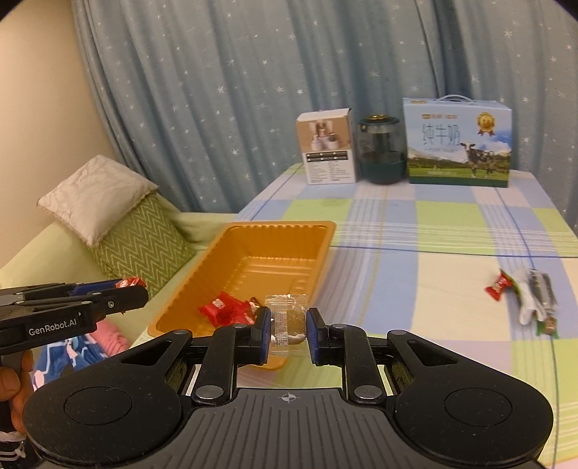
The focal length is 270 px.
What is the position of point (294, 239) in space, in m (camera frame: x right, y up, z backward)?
(0.013, 0.019, -0.476)

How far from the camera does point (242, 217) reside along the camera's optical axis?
0.667 m

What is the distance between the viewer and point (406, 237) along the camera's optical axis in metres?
0.464

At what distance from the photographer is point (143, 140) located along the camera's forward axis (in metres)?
1.160

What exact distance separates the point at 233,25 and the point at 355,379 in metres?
1.042

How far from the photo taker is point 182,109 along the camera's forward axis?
3.329ft

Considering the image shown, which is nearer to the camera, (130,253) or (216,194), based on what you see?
(130,253)

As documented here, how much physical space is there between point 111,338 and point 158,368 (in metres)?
0.880

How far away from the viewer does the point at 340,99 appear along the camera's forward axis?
0.755 metres

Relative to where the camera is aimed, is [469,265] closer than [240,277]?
Yes

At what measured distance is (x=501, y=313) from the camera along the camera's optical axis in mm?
285

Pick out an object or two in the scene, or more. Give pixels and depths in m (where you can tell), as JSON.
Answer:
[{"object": "red candy", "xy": [498, 285], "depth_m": 0.305}, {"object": "clear-wrapped snack", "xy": [287, 314]}]

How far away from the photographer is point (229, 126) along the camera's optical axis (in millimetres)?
954

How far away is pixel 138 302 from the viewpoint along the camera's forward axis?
0.188 m

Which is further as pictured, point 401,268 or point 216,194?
point 216,194

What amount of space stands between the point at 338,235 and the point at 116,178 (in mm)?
1023

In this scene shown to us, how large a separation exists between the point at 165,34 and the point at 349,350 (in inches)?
51.25

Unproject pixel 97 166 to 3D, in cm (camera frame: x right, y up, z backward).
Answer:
(-89.6, 39.5, -100.1)
